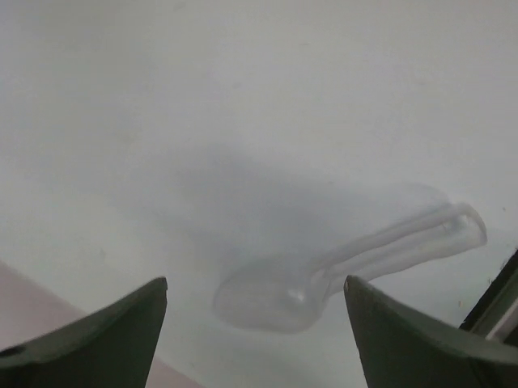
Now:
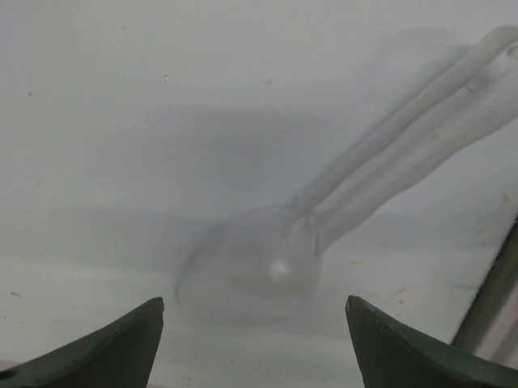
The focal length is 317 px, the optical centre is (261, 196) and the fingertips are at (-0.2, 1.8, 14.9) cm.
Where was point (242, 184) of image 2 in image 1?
[279, 235]
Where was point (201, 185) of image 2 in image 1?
[250, 226]
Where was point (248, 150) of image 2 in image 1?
[292, 215]
